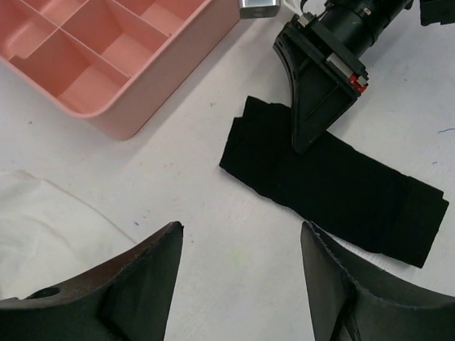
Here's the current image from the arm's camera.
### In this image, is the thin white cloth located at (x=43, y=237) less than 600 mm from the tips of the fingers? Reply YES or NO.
YES

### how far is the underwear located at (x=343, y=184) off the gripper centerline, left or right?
right by 9.9 cm

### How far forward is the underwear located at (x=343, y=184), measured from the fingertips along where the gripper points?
13.6 cm

